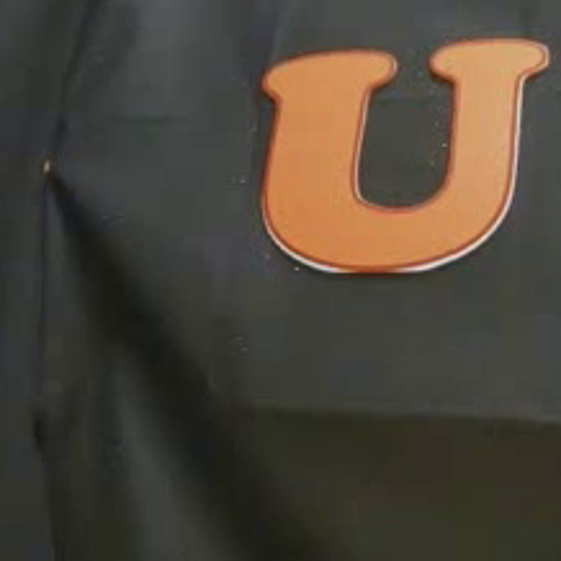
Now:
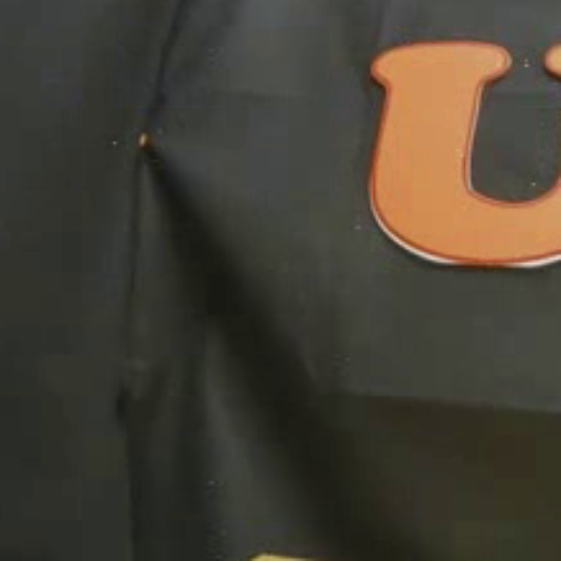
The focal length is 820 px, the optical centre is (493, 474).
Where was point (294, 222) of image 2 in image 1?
[192, 240]
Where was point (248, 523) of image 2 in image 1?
[165, 538]
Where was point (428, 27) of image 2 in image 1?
[318, 37]
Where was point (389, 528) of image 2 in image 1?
[298, 538]
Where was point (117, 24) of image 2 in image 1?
[18, 53]
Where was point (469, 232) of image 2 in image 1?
[360, 240]
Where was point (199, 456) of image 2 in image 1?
[115, 475]
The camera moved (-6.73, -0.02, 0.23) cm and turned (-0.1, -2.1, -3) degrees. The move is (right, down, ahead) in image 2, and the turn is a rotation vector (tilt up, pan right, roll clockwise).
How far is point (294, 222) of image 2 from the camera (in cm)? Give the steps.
In image 1: (192, 240)
Lens distortion: too large to triangulate
Depth ~ 80.9 cm
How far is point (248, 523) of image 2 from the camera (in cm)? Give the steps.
In image 1: (165, 538)
Lens distortion: too large to triangulate
Depth ~ 86.3 cm
